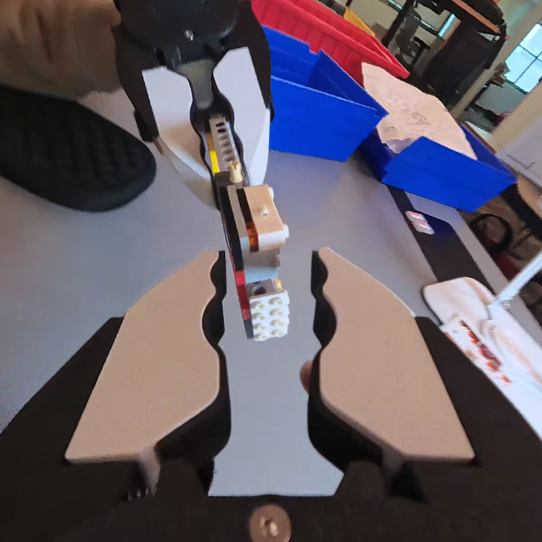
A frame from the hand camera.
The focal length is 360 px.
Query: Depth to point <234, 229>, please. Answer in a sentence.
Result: Point <234, 229> sits about 14.2cm away.
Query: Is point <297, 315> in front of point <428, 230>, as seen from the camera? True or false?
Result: True
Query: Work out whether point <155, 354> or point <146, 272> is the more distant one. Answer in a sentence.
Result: Point <146, 272> is farther.
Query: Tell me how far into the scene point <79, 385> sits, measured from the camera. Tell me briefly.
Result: Roughly 7.4cm.
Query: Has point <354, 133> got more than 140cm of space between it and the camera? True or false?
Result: False
